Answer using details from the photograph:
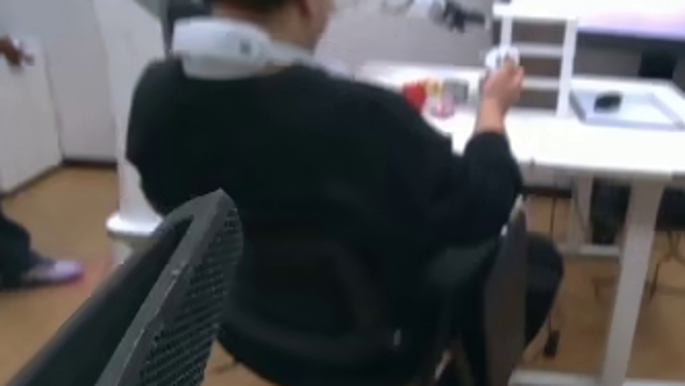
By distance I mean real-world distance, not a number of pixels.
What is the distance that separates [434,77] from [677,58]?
1.277 meters

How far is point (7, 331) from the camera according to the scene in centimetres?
222.6

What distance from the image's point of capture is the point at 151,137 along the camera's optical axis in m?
1.055

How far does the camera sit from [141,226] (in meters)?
2.264

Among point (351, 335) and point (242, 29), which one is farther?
point (351, 335)

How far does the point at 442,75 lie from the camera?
2290 millimetres

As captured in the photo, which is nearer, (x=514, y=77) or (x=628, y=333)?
(x=514, y=77)

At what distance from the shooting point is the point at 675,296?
7.568 ft

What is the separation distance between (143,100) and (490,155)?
0.548 m

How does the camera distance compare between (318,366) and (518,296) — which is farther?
(518,296)

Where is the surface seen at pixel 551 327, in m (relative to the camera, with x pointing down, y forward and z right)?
(0.447, 2.142, 0.699)

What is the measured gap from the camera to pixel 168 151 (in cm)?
104.7

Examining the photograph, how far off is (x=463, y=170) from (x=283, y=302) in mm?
386

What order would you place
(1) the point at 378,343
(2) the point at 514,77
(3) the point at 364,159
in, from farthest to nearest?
1. (2) the point at 514,77
2. (1) the point at 378,343
3. (3) the point at 364,159

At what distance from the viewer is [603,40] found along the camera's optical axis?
2.693 metres

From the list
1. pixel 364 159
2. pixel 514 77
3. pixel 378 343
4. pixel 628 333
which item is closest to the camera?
pixel 364 159

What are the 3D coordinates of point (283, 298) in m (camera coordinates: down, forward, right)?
(0.181, 1.164, -0.096)

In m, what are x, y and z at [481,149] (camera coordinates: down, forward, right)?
(-0.073, 1.123, 0.237)

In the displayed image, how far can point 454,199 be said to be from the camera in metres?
1.030

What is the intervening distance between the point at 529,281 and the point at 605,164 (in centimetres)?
35.1

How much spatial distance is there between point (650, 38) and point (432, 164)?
2080 millimetres

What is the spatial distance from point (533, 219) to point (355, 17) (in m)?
1.254

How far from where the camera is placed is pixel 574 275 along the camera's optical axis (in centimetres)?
249.7
